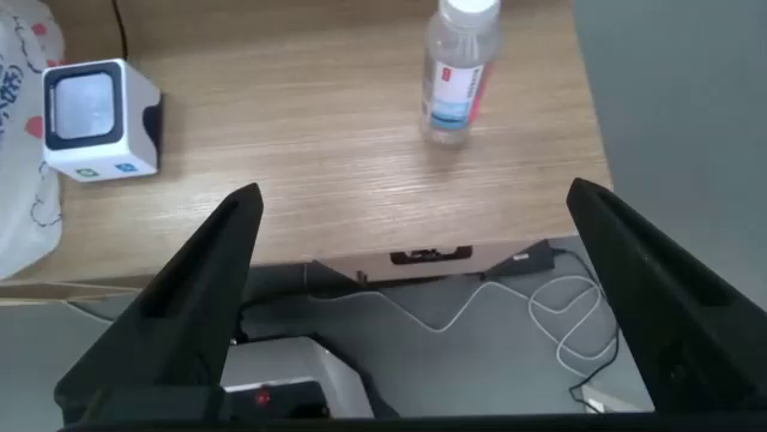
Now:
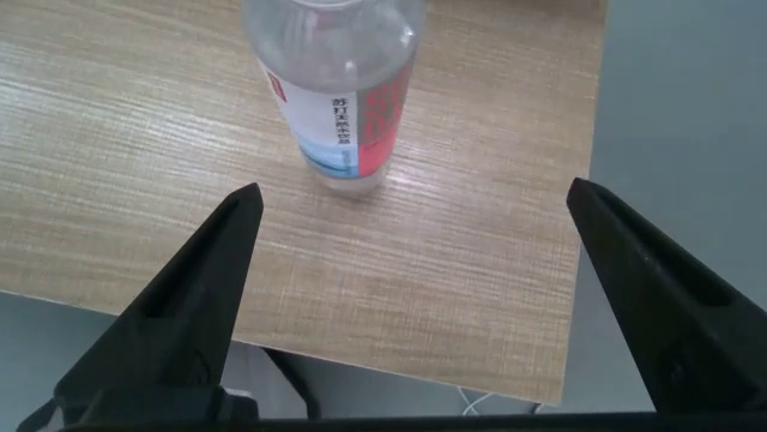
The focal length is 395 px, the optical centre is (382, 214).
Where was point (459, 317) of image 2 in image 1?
[542, 196]
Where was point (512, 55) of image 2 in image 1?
[519, 39]
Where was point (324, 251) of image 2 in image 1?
[450, 182]
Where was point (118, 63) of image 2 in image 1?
[293, 116]
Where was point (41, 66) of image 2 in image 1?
[252, 131]
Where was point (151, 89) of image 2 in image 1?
[318, 124]
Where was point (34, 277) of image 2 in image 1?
[294, 245]
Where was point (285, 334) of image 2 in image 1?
[445, 234]
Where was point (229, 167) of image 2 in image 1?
[379, 152]
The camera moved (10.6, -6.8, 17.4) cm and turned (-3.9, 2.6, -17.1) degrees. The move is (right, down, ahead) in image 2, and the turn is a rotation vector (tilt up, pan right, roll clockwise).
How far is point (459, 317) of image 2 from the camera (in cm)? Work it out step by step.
Match in image 1: (542, 196)
Lens distortion: small
With the camera's turn undone = (542, 196) rotated by (3.9, -2.6, 17.1) degrees = (524, 214)
Shift in y = 214 - 317 = -103 px
Pixels from centre = 214 - 214 = 0 px
Depth = (focal length * move down - pixels from centre * move ahead) / shift = (395 * (-6.8) - 0 * 17.4) / (-103) = (-2686 - 0) / (-103) = -2686 / (-103) = 26.1 cm
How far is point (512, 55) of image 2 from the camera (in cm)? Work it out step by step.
Match in image 1: (519, 39)
Lens distortion: small
With the camera's turn undone = (519, 39) rotated by (3.9, -2.6, 17.1) degrees = (553, 56)
Shift in x = 553 - 512 = 41 px
Pixels from centre = 553 - 382 = 171 px
Depth = (focal length * move right - pixels from centre * move ahead) / shift = (395 * 10.6 - 171 * 17.4) / 41 = (4187 - 2975.4) / 41 = 1211.6 / 41 = 29.6 cm
